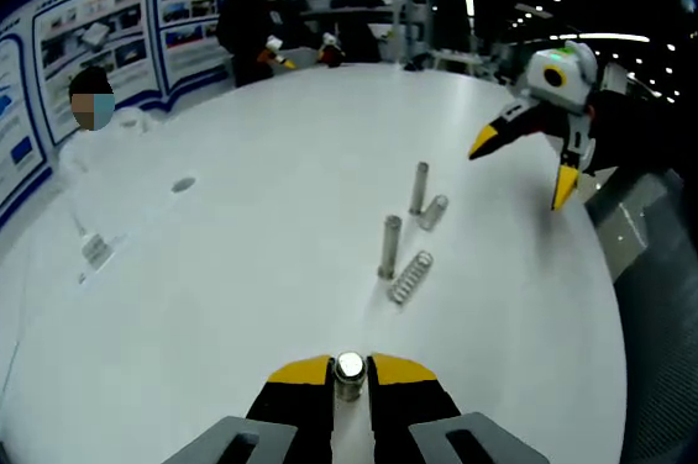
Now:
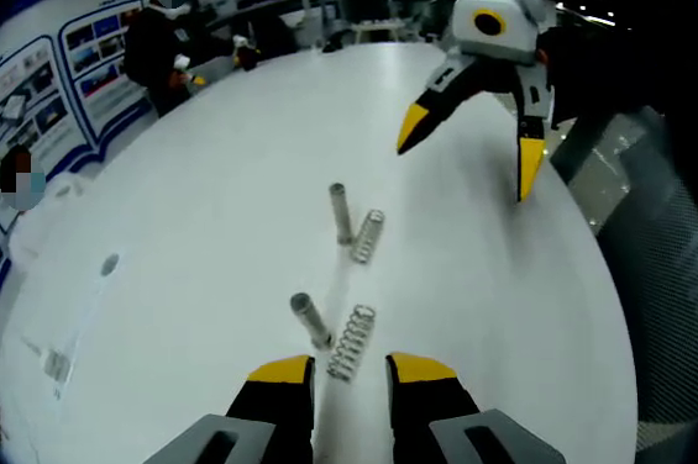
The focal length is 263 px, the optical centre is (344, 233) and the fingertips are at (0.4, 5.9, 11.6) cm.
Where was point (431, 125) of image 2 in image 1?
[497, 144]
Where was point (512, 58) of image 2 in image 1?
[566, 107]
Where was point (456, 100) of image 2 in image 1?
[518, 132]
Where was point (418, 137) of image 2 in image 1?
[486, 150]
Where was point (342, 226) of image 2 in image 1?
[416, 200]
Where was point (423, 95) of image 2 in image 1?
[495, 120]
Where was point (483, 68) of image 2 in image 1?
[543, 111]
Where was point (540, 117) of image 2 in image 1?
[578, 154]
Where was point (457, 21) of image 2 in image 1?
[531, 71]
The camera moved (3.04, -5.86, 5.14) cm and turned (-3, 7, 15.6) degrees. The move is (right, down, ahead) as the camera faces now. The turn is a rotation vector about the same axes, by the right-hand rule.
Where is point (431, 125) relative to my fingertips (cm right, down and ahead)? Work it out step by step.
In image 1: (497, 144)
Lens distortion: too large to triangulate
Depth: about 21.3 cm
Right of the camera: about 7.9 cm
Down from the camera: about -9.8 cm
Offset = (right, down, depth) - fingertips = (7.9, -9.8, 21.3) - (0.4, 5.9, 11.6) = (7.5, -15.7, 9.7) cm
Between the fingers? no
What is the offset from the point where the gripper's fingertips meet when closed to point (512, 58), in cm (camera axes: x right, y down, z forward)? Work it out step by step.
In image 1: (566, 107)
Lens distortion: too large to triangulate
Depth: about 15.4 cm
Right of the camera: about 14.5 cm
Down from the camera: about -15.2 cm
Offset = (right, down, depth) - fingertips = (14.5, -15.2, 15.4) - (0.4, 5.9, 11.6) = (14.1, -21.1, 3.8) cm
Between the fingers? no
